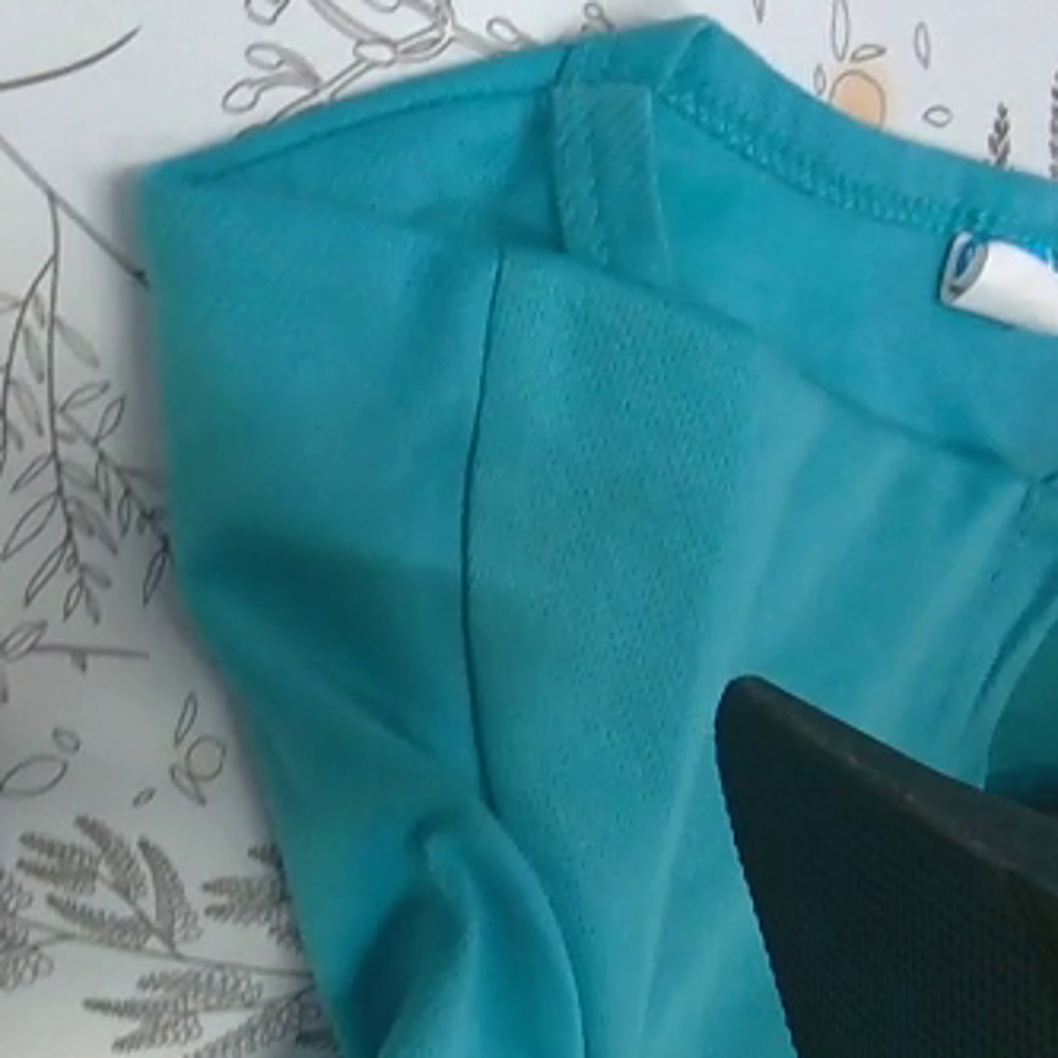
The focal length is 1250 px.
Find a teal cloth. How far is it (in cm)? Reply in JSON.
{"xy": [586, 411], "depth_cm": 17.3}
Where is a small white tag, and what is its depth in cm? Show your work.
Position in the image: (1002, 284)
Opposite edges: (1000, 322), (1024, 250)
Apparent size = √((1024 − 1000)² + (322 − 250)²) = 76 px
Actual size ≈ 1.3 cm
Depth = focal length × actual size ÷ apparent size = 1250 × 1.3 ÷ 76 = 21.4 cm
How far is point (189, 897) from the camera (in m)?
0.174
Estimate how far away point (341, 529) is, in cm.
16.3
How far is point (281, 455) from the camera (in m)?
0.159
